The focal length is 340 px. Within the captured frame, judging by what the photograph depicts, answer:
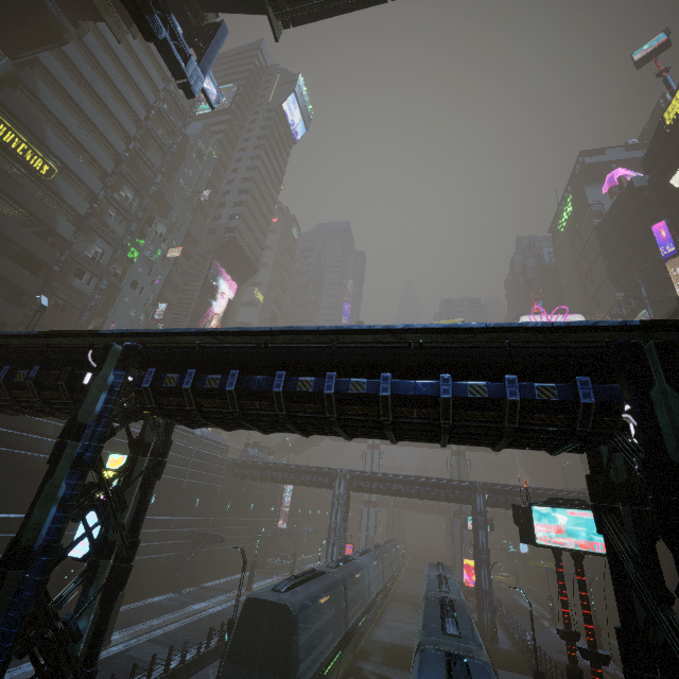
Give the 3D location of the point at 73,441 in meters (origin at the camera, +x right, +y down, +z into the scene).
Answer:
(-7.36, 2.83, 9.40)

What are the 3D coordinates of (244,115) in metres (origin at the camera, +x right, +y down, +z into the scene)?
(-19.30, -45.60, 69.00)

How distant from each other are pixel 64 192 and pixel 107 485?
3290 centimetres

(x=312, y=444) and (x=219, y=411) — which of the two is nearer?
(x=219, y=411)

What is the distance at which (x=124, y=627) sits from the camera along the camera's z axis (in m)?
21.6

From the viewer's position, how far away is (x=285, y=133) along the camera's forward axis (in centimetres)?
7438

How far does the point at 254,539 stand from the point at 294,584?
33888 mm

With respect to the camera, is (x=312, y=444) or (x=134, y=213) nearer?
(x=134, y=213)

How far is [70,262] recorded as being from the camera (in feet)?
112

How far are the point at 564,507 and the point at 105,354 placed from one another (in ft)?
55.9

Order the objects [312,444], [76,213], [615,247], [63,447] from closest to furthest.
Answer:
[63,447]
[76,213]
[615,247]
[312,444]

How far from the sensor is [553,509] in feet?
43.1

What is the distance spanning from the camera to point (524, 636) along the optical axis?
91.6 feet

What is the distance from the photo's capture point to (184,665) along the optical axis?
53.8 feet

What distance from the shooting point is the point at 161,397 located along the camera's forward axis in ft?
31.6

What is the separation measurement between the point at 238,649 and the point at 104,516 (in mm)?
7827

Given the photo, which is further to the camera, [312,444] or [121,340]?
[312,444]

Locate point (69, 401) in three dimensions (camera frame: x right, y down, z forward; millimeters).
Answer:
(-8332, 1915, 10477)

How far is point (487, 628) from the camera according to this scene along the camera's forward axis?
1168 inches

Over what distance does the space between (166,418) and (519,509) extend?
601 inches

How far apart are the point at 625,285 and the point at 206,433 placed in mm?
63431

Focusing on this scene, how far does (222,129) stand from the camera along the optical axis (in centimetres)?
6291

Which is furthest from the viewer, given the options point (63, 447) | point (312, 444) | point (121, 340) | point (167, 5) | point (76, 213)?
point (312, 444)
